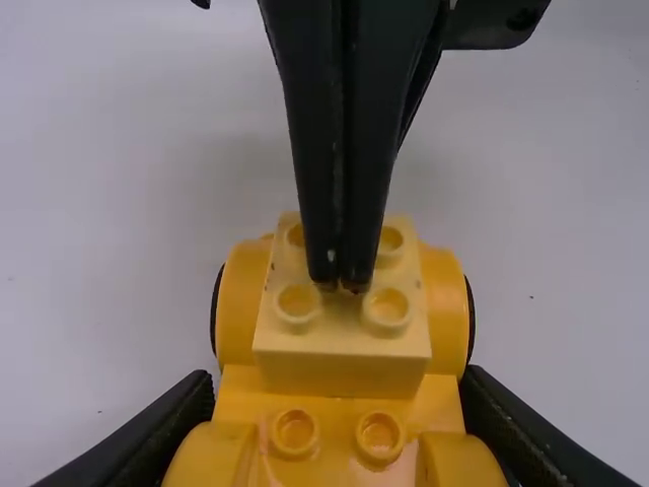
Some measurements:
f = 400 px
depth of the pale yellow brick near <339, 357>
Roughly 2.9 in.
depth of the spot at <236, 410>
Roughly 3.2 in.
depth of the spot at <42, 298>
Roughly 4.7 in.
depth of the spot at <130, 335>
Roughly 4.5 in.
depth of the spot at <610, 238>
Roughly 5.7 in.
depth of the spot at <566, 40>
Roughly 10.4 in.
